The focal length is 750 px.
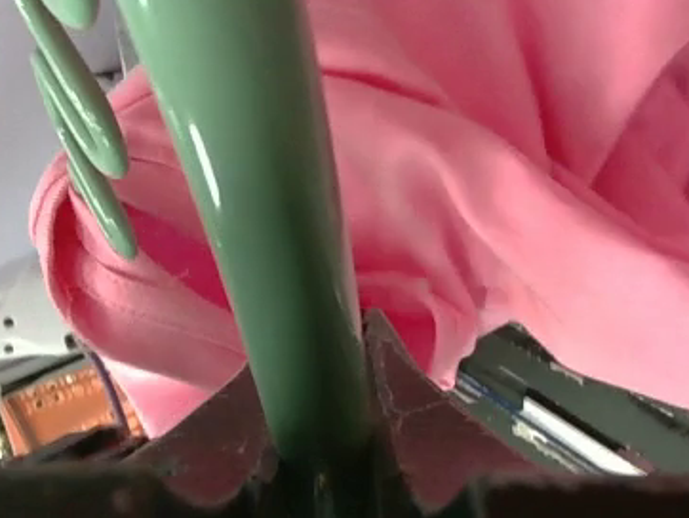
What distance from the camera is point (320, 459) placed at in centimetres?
9.0

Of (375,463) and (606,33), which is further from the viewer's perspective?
(606,33)

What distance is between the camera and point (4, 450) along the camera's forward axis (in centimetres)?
81.7

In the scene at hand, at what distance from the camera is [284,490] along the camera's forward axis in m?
0.09

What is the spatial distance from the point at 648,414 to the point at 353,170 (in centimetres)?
19.3

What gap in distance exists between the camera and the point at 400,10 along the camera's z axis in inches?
8.62

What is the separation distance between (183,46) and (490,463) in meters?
0.05

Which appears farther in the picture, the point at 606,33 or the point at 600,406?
the point at 600,406

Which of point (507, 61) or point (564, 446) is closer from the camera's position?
point (507, 61)

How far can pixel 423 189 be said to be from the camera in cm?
21.5

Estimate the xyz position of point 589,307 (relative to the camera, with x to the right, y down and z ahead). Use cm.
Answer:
(7.7, 1.5, 23.5)

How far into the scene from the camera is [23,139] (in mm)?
739

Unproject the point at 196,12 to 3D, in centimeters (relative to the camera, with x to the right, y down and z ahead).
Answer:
(-1.1, -1.9, 5.6)

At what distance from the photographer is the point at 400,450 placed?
8.2cm

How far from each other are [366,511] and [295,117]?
5.9 centimetres

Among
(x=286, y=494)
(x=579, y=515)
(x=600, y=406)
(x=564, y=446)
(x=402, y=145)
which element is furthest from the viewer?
(x=564, y=446)

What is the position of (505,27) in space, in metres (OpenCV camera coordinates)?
(0.049, -0.071, 0.226)

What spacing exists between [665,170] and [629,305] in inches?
1.73

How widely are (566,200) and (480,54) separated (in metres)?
0.05

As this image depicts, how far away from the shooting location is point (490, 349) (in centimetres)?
39.1

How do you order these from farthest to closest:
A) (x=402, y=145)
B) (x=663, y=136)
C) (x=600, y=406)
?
(x=600, y=406)
(x=663, y=136)
(x=402, y=145)

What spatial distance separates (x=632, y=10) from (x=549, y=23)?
2.7cm

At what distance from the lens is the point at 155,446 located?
8.4 cm
